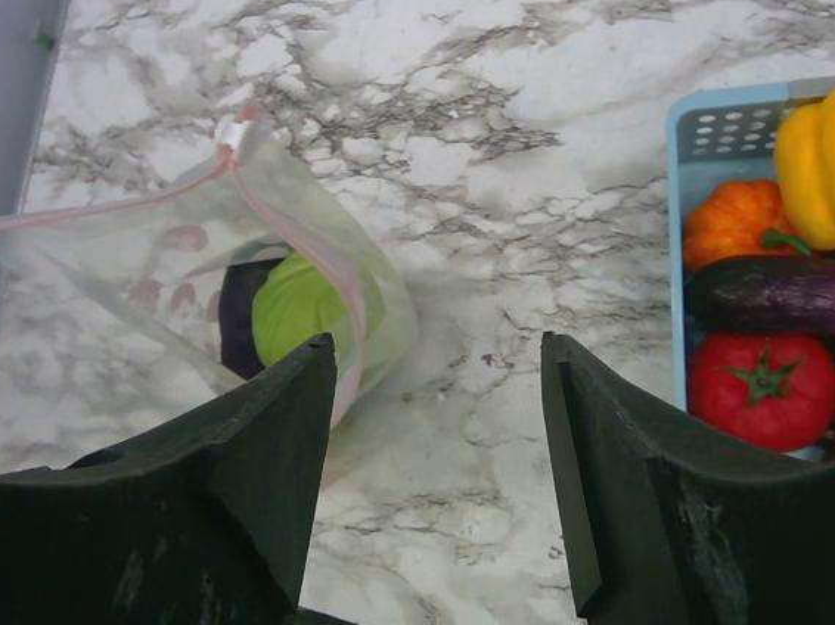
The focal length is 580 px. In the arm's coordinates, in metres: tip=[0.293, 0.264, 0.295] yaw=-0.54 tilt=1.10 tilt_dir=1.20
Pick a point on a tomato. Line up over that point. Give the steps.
Tomato: pixel (764, 389)
Where the gripper would land: (579, 378)
Gap right in the picture ≈ 0.108 m
Gap up in the picture ≈ -0.010 m
Picture right, in the arm's axes = (cos(yaw), sin(yaw)) = (cos(-0.54), sin(-0.54)) = (0.858, -0.514)
Picture up, in the arm's axes = (-sin(yaw), cos(yaw)) = (0.514, 0.858)
Move = gap right × picture right + gap up × picture up = 0.108 × (0.858, -0.514) + (-0.010) × (0.514, 0.858) = (0.088, -0.064) m
New position = tip + move = (0.293, 0.264) + (0.088, -0.064) = (0.381, 0.200) m
Distance to move = √(0.088² + (-0.064)²) = 0.109 m
Lined up before the move (within 0.02 m)? 0.109 ≥ 0.02, so no
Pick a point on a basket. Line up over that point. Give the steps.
Basket: pixel (719, 130)
Where the gripper would land: (579, 378)
Gap right in the picture ≈ 0.100 m
Gap up in the picture ≈ 0.146 m
Picture right, in the arm's axes = (cos(yaw), sin(yaw)) = (cos(-0.54), sin(-0.54)) = (0.858, -0.514)
Picture up, in the arm's axes = (-sin(yaw), cos(yaw)) = (0.514, 0.858)
Move = gap right × picture right + gap up × picture up = 0.100 × (0.858, -0.514) + 0.146 × (0.514, 0.858) = (0.161, 0.074) m
New position = tip + move = (0.293, 0.264) + (0.161, 0.074) = (0.454, 0.338) m
Distance to move = √(0.161² + 0.074²) = 0.177 m
Lined up before the move (within 0.02 m)? 0.177 ≥ 0.02, so no
